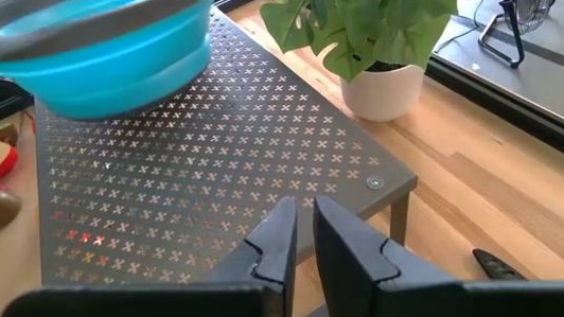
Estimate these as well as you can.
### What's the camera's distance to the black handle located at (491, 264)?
Maybe 28.1 cm.

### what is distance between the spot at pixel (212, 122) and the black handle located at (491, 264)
My estimate is 25.0 cm.

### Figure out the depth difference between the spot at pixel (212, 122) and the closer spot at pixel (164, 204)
Roughly 4.3 cm farther from the camera.

